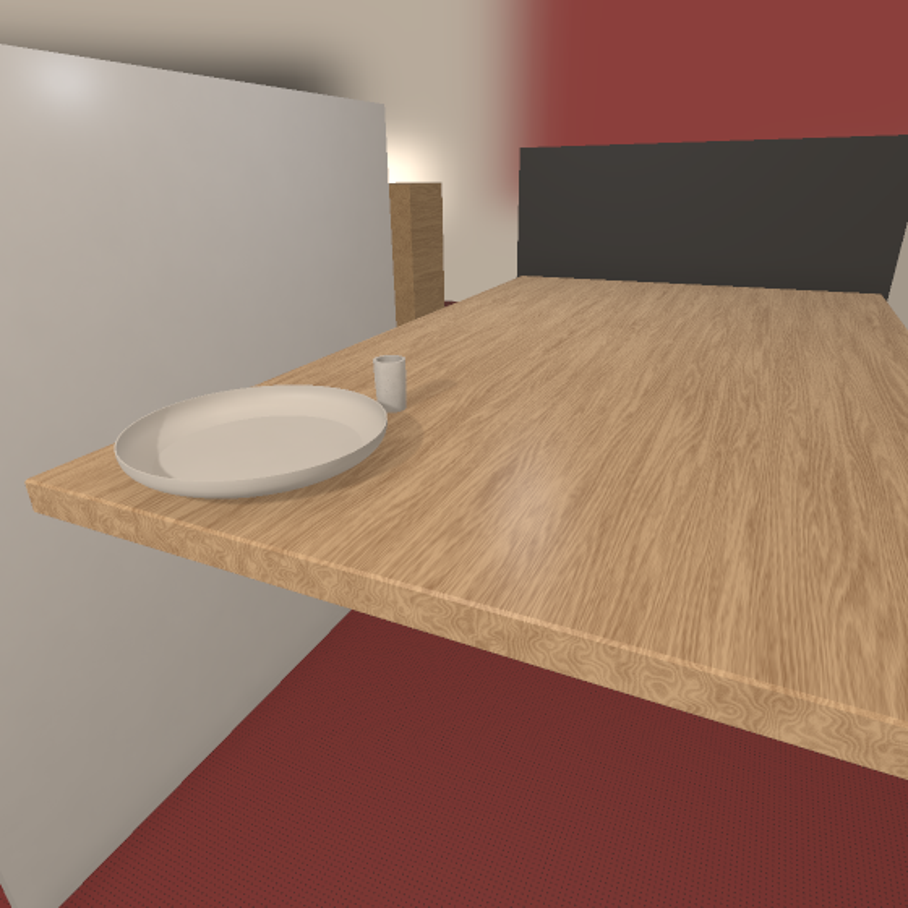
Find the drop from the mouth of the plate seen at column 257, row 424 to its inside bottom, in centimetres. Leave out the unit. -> 2.3
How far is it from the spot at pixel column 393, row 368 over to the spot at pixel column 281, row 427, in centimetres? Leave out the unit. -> 11.3
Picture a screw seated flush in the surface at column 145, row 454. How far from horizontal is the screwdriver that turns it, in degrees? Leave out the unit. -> 62
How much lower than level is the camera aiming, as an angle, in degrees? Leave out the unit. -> 24
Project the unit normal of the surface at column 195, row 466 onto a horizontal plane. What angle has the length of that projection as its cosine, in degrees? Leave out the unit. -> 90
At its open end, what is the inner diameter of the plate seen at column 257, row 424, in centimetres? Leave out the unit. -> 20.2
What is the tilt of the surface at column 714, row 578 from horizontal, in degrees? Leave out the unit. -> 0
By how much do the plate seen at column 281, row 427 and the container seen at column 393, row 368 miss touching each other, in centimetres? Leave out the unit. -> 3.0
